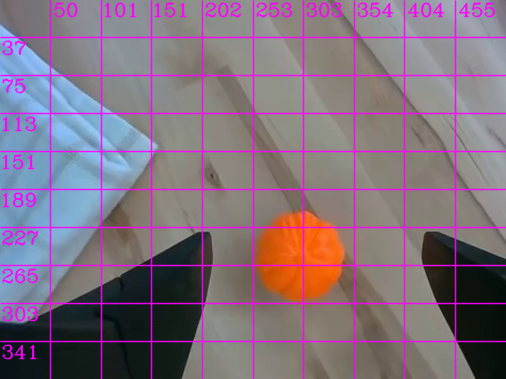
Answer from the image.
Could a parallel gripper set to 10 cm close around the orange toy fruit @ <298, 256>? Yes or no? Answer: yes
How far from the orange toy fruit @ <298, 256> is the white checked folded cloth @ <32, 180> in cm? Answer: Looks like 15.6 cm.
